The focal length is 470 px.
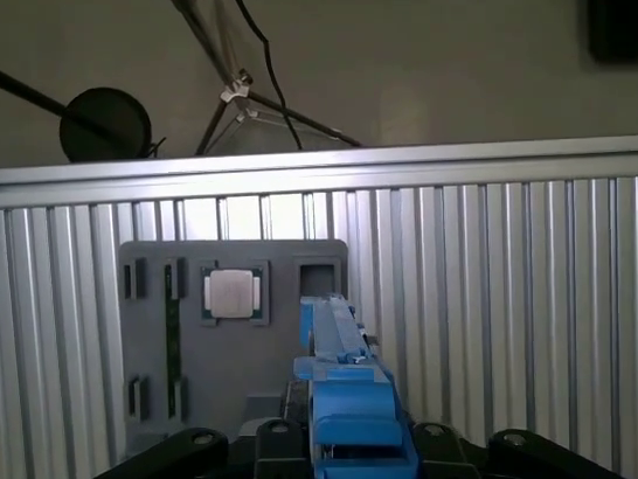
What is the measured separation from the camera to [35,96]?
89.0 centimetres

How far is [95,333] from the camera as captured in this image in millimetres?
410

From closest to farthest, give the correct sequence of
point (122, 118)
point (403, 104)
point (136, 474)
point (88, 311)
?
point (136, 474), point (88, 311), point (122, 118), point (403, 104)

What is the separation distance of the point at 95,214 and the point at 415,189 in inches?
11.58

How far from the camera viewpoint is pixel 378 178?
426 mm

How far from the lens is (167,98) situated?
3.918 ft

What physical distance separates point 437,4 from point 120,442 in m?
1.256

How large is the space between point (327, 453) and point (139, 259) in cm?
33.1

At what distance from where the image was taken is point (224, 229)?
421 millimetres

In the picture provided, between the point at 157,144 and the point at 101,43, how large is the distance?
0.304 m

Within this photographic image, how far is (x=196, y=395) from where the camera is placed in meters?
0.410

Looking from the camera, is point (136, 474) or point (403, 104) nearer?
point (136, 474)

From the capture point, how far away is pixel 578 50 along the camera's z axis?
1254mm

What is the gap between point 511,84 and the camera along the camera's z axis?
48.91 inches

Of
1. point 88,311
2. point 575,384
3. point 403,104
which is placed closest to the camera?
point 88,311

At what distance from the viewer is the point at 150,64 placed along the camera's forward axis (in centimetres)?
119.3

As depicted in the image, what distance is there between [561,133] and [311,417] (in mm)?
1336

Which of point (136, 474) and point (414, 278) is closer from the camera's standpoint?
point (136, 474)

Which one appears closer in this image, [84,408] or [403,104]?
[84,408]

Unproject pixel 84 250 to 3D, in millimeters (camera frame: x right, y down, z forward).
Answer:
(-214, 10, 411)

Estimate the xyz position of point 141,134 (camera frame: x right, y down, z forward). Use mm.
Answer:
(-454, -268, 1173)

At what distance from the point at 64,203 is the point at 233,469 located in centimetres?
38.1

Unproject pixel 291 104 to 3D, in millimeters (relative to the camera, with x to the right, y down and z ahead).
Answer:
(-72, -349, 1208)
